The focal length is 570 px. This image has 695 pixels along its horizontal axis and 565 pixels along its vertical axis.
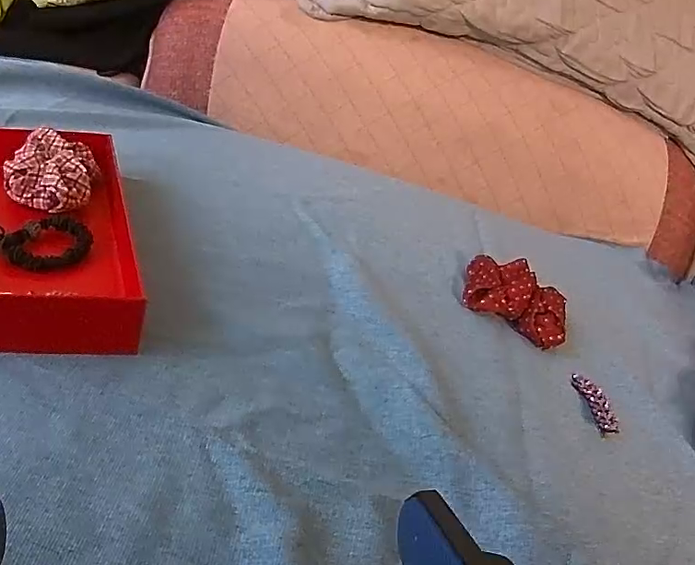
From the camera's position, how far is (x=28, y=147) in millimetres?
369

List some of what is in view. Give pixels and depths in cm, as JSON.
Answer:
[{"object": "blue bedspread", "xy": [259, 442], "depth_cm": 25.5}, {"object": "red dotted scrunchie", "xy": [517, 295], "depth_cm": 41.9}, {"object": "small purple hair clip", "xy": [595, 403], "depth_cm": 37.8}]

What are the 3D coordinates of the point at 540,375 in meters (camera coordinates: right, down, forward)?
(0.144, 0.063, 0.395)

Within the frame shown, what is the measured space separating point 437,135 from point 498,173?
9.1 centimetres

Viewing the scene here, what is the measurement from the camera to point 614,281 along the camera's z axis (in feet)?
2.022

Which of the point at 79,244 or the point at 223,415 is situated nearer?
the point at 223,415

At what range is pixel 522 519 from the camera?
10.52 inches

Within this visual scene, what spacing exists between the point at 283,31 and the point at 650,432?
1.911 feet

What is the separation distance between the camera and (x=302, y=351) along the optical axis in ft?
1.074

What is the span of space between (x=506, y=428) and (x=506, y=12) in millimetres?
543

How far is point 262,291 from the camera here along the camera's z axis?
369 mm

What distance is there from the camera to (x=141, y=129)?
55.7cm

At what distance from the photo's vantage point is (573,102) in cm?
70.0

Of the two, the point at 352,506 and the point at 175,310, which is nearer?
the point at 352,506

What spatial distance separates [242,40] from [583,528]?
0.626 m

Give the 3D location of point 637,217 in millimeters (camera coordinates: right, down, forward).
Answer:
(414, -98, 721)

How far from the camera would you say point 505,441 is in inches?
12.58

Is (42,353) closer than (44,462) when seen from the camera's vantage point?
No
